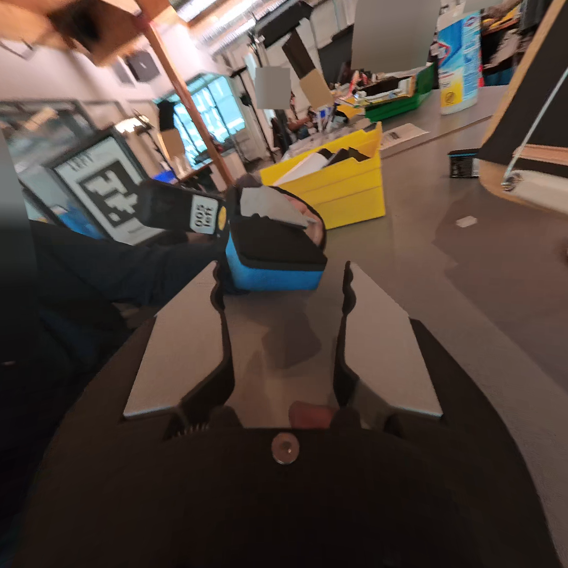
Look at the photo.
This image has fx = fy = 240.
how far is the point at [47, 406] from the point at [329, 216] in real life
Tell me briefly.
The distance separating the point at [329, 216] and the point at [47, 406] is roughly 48.2 centimeters.
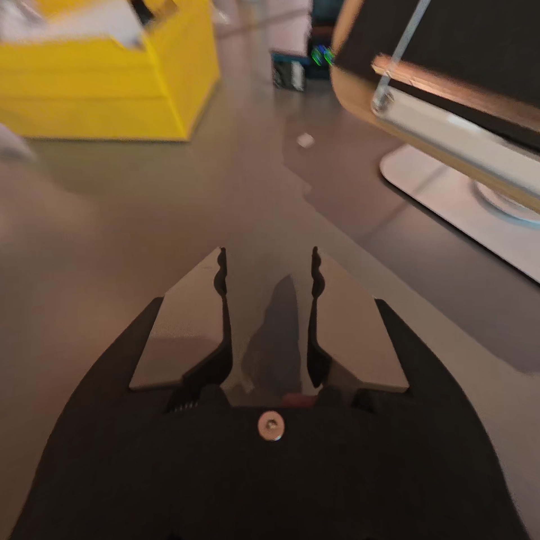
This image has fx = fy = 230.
how far is the point at [344, 338] from the point at [391, 139] in real life
Tell me briefly.
The distance separating the point at [391, 139] and the point at [344, 338] is roughly 29.6 centimeters.
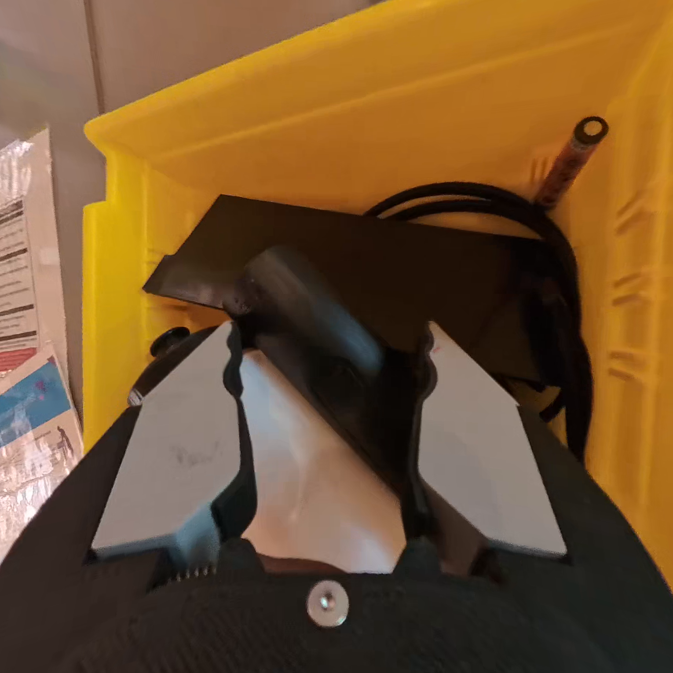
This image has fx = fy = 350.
how far is the point at [664, 94] from the point at [575, 393] in real life
Tell me briefly.
The distance separating the point at [575, 393] and the point at [664, 94] is roughly 8.6 centimeters.
